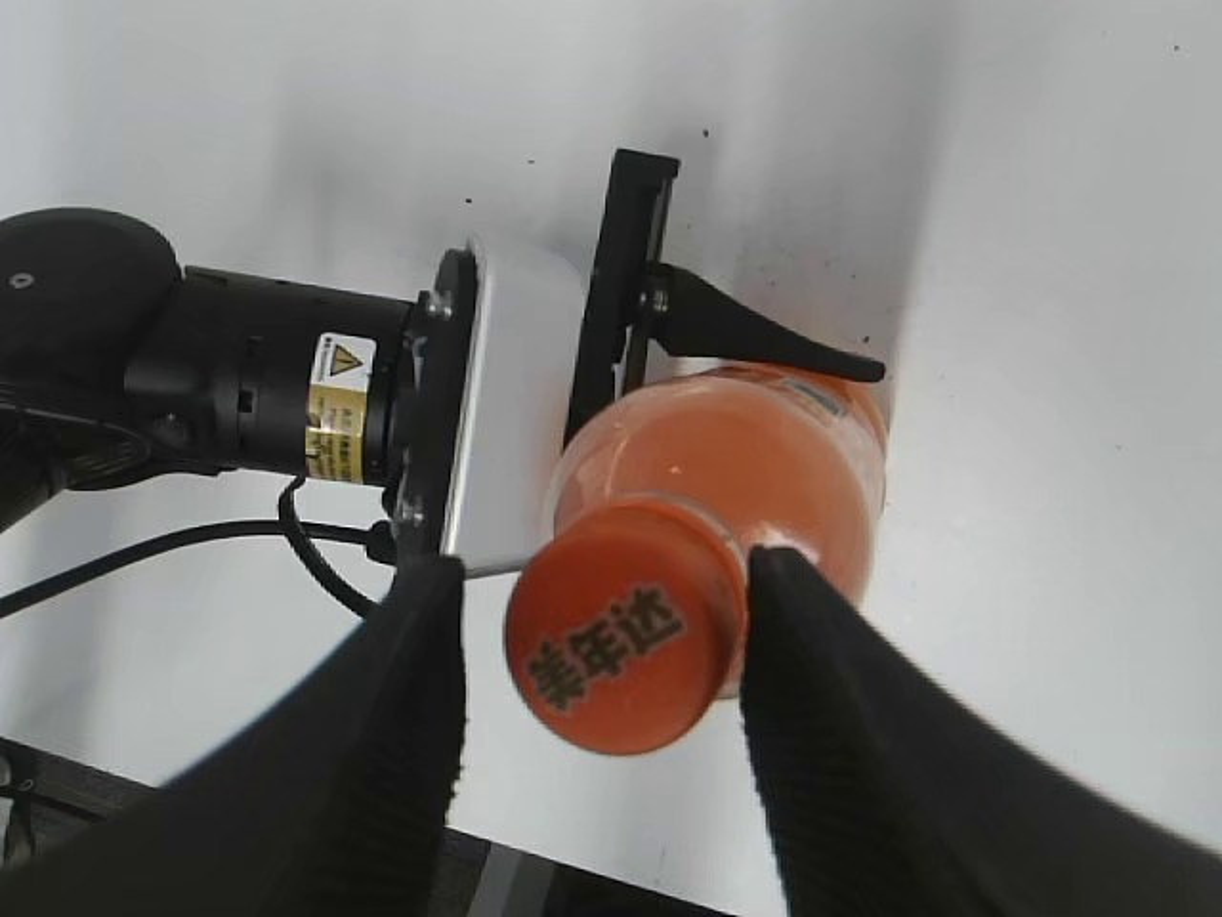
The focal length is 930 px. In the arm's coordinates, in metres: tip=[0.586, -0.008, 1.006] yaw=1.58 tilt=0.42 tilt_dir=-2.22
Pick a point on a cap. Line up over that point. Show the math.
Cap: pixel (602, 660)
Going straight down, the gripper lands at: (606, 621)
Offset right in the image ≈ 0.002 m
Offset up in the image ≈ -0.001 m
Image right, in the arm's axes = (cos(yaw), sin(yaw)) = (cos(1.58), sin(1.58)) = (-0.009, 1.000)
Image up, in the arm's axes = (-sin(yaw), cos(yaw)) = (-1.000, -0.009)
Move = offset right × image right + offset up × image up = 0.002 × (-0.009, 1.000) + (-0.001) × (-1.000, -0.009) = (0.001, 0.002) m
New position = tip + move = (0.586, -0.008) + (0.001, 0.002) = (0.587, -0.006) m
Length of the move = √(0.001² + 0.002²) = 0.002 m
Lined up already (within 0.02 m)? 0.002 < 0.02, so yes
